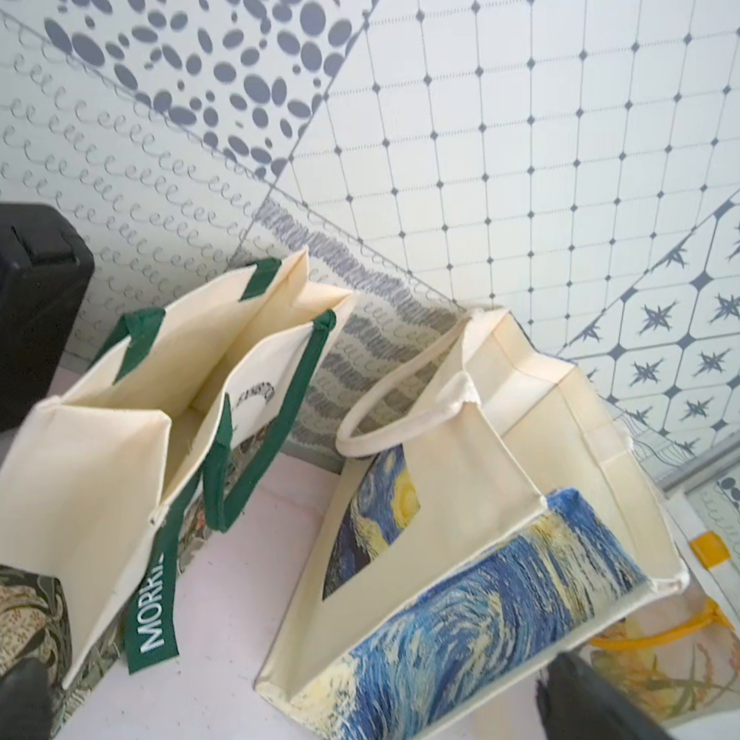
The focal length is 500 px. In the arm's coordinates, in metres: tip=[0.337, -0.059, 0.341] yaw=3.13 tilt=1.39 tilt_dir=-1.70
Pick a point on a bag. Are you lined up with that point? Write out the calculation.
Bag: at (494, 540)
Going straight down, the gripper lands: below the image
Offset right in the image ≈ 0.191 m
Offset up in the image ≈ 0.148 m
Image right, in the arm's axes = (cos(yaw), sin(yaw)) = (cos(3.13), sin(3.13)) = (-1.000, 0.012)
Image up, in the arm's axes = (-sin(yaw), cos(yaw)) = (-0.012, -1.000)
Move = offset right × image right + offset up × image up = 0.191 × (-1.000, 0.012) + 0.148 × (-0.012, -1.000) = (-0.193, -0.146) m
Target = tip + move = (0.337, -0.059) + (-0.193, -0.146) = (0.144, -0.205) m
Length of the move = √((-0.193)² + (-0.146)²) = 0.242 m
Lined up (within 0.02 m)? 0.242 ≥ 0.02, so no
